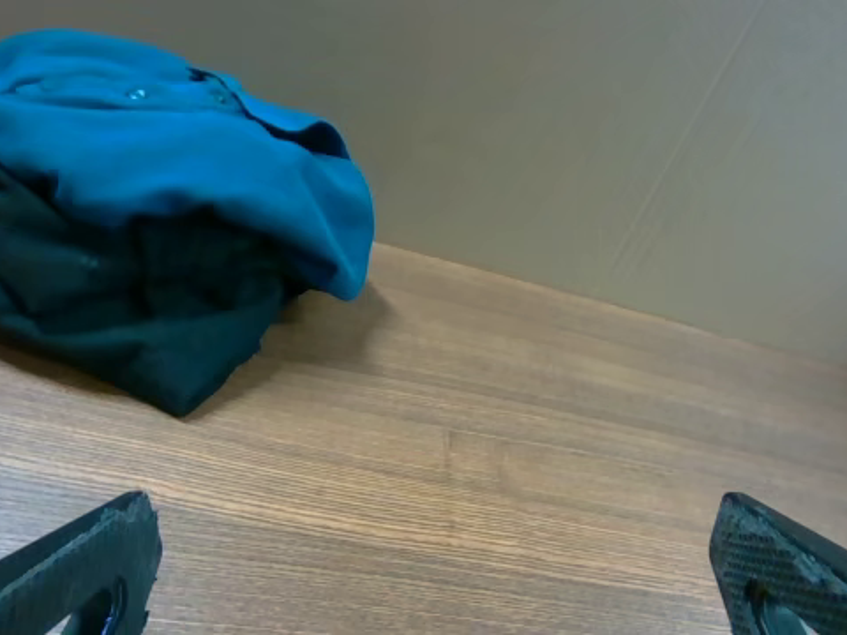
the cloth at (147, 298) distance (gripper tips) (centimeters): 28.6
gripper-frame vertical shift to the blue fabric at (134, 134) (centimeters): up by 2.4
the blue fabric at (134, 134) lateral offset from jaws (centimeters): left by 17.1
